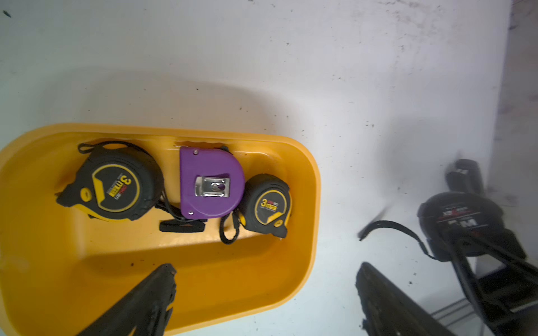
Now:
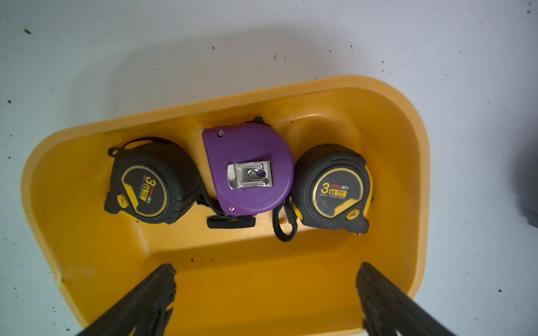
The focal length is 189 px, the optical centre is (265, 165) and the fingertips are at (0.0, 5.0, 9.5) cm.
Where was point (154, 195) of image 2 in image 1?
[126, 192]
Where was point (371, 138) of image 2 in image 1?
[293, 175]
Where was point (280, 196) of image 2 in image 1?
[232, 206]
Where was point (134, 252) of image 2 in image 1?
[69, 252]
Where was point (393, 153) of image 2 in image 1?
[304, 185]
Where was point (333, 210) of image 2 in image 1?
[266, 219]
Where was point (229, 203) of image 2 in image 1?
[190, 207]
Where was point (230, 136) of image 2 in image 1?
[202, 156]
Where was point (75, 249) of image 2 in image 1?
[16, 238]
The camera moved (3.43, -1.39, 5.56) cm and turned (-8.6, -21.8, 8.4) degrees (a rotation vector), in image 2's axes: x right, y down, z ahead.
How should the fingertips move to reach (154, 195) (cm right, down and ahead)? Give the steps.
In image 1: (126, 192)
Lens distortion: small
Without the rotation = (126, 192) rotated by (8.6, 21.8, -8.4) degrees = (219, 173)
Parallax in x = 219 − 154 = 65 px
Pixels from centre = 219 − 265 = -46 px
Depth = (focal length × move right − pixels from centre × move ahead) / parallax = (189 × 3.43 − (-46) × 5.56) / 65 = (648.27 − (-255.76)) / 65 = 904.03 / 65 = 13.9 cm
Right of the camera = (x − centre x) × depth / focal length = (154 − 265) × 13.9 / 189 = -8.2 cm
Down from the camera = (y − centre y) × depth / focal length = (195 − 165) × 13.9 / 189 = 2.2 cm
From the fingertips = (right, down, depth) − fingertips = (-8.2, 2.2, 13.9) − (0.0, 5.0, 9.5) = (-8.2, -2.8, 4.4) cm
Between the fingers? no
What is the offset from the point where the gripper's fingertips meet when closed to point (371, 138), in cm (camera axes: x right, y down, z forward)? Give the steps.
In image 1: (293, 175)
Lens distortion: small
Without the rotation = (293, 175) rotated by (8.6, 21.8, -8.4) degrees = (375, 135)
Parallax in x = 375 − 371 = 4 px, too small to triangulate
Depth ≈ 13.9 cm
Right of the camera = (x − centre x) × depth / focal length = (371 − 265) × 13.9 / 189 = 7.8 cm
Down from the camera = (y − centre y) × depth / focal length = (138 − 165) × 13.9 / 189 = -2.0 cm
From the fingertips = (right, down, depth) − fingertips = (7.8, -2.0, 13.9) − (0.0, 5.0, 9.5) = (7.8, -7.0, 4.4) cm
Between the fingers? no
